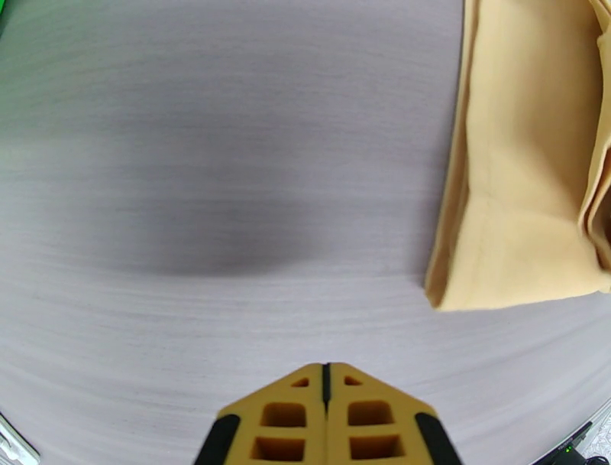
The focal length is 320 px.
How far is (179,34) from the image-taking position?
9.7 centimetres

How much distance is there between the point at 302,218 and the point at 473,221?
0.08 m

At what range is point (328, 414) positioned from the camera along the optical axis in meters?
0.06

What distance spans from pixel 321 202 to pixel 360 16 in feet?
0.26

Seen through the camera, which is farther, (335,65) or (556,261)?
(556,261)

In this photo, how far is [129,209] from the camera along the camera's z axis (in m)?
0.11

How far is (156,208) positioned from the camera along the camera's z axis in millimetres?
110

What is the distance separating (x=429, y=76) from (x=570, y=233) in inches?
5.44

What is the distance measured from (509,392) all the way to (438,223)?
161mm

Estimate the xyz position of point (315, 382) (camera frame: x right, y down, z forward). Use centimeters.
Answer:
(0.0, 4.1, 7.6)

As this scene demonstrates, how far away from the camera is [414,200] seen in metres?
0.13

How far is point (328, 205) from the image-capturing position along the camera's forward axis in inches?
4.84

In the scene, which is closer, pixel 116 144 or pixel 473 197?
pixel 116 144

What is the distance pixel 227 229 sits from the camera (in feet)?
0.38

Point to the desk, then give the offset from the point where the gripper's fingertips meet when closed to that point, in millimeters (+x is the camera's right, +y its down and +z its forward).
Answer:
[153,320], offset (-71, -8, 28)

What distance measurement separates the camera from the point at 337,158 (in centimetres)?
12.0

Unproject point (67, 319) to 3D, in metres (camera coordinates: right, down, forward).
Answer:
(-0.118, 0.044, 0.109)
